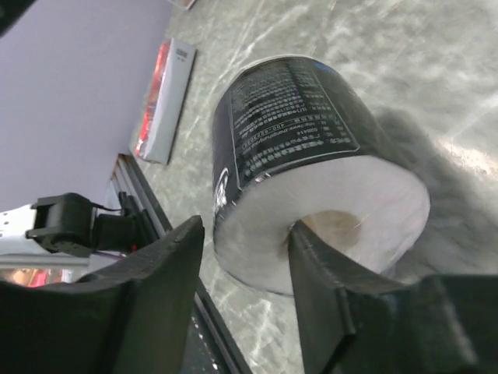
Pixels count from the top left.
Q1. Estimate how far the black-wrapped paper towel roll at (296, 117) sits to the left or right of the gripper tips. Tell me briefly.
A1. Approximately 2.3 centimeters right.

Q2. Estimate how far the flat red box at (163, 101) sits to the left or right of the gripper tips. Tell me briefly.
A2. Approximately 13.9 centimeters left.

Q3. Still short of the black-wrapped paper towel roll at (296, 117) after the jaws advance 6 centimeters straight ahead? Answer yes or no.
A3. No.

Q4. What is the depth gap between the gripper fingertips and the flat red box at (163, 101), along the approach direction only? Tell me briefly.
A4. 32.3 centimeters or so.

